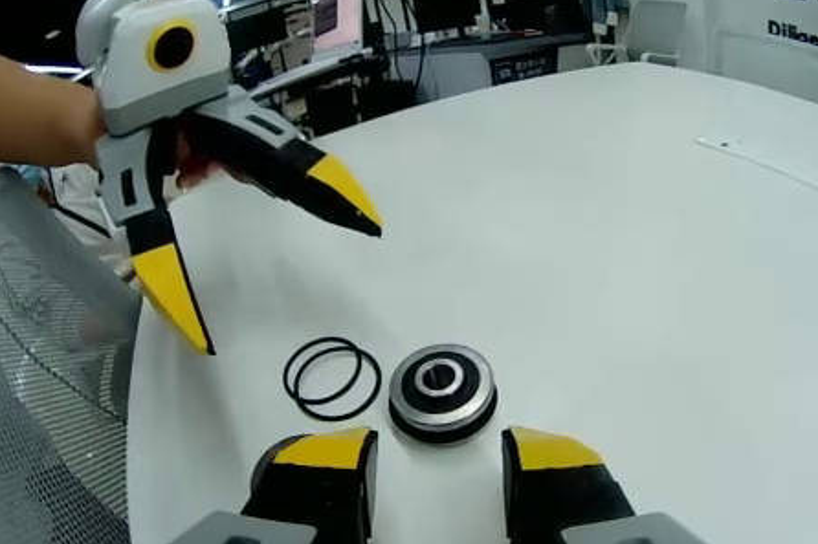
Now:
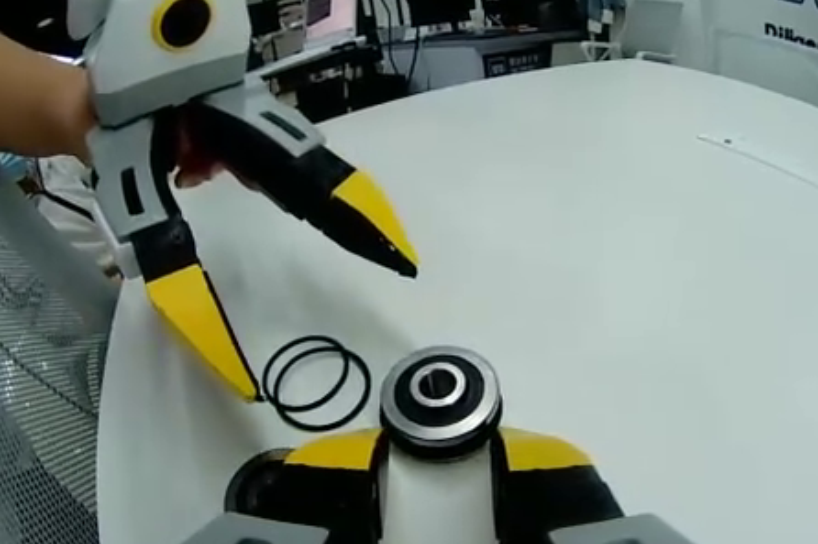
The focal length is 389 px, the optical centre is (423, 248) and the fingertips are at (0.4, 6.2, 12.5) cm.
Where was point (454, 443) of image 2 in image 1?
[454, 428]
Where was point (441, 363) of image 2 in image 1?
[442, 359]
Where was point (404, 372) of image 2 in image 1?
[410, 367]
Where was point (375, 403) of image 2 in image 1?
[384, 395]
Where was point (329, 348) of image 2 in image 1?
[343, 348]
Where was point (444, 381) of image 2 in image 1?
[445, 374]
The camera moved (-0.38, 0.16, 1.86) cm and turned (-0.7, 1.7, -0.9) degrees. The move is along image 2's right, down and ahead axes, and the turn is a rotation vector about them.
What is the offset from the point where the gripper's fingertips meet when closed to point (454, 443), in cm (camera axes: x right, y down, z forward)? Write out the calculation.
Match in image 1: (454, 428)
Lens distortion: too large to triangulate
Depth by eye ≈ 11.4 cm
Right of the camera ≈ 1.0 cm
Down from the camera ≈ 6.3 cm
From the fingertips = (right, down, depth) - fingertips = (1.0, 6.3, 11.4) - (0.4, 6.2, 12.5) = (0.6, 0.1, -1.1) cm
Would closing now pinch that exact spot? yes
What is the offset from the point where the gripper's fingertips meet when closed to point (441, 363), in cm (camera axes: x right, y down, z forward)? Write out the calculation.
Match in image 1: (442, 359)
Lens distortion: small
Corrected for the turn = (442, 359) rotated by (0.7, -1.7, 0.9) degrees = (429, 354)
Parallax in x = 429 - 441 = -12 px
Pixels from centre = 429 - 423 = 6 px
Depth = (focal length * move right - pixels from centre * move ahead) / parallax = (389 * (-0.38) - 6 * 1.86) / (-12) = (-147.82 - 11.16) / (-12) = -158.98 / (-12) = 13.2 cm
Right of the camera = (x - centre x) * depth / focal length = (441 - 423) * 13.2 / 389 = 0.6 cm
Down from the camera = (y - centre y) * depth / focal length = (363 - 248) * 13.2 / 389 = 3.9 cm
From the fingertips = (right, down, depth) - fingertips = (0.6, 3.9, 13.2) - (0.4, 6.2, 12.5) = (0.2, -2.3, 0.7) cm
Would closing now pinch that exact spot? no
